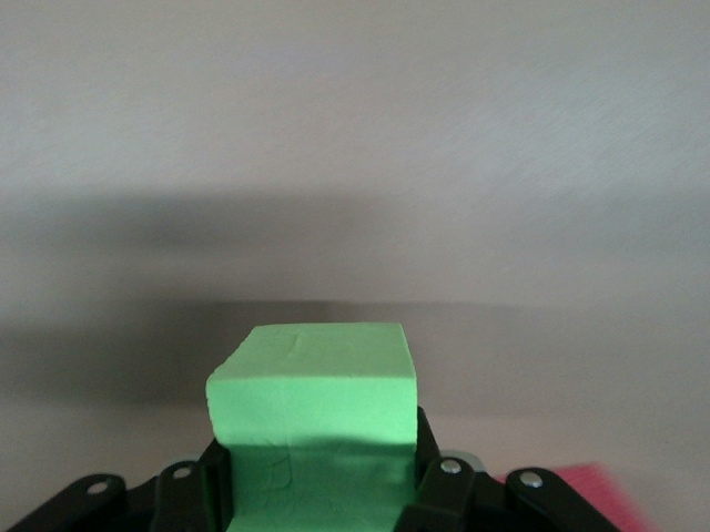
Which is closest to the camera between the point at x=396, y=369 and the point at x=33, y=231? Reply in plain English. Going with the point at x=396, y=369.
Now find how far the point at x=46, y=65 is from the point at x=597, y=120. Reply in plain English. About 0.274m apart.
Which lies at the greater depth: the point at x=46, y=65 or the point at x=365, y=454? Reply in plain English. It would be the point at x=46, y=65.
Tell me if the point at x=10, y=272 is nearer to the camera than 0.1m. No
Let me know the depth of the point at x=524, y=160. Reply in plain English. It's about 0.212m away.
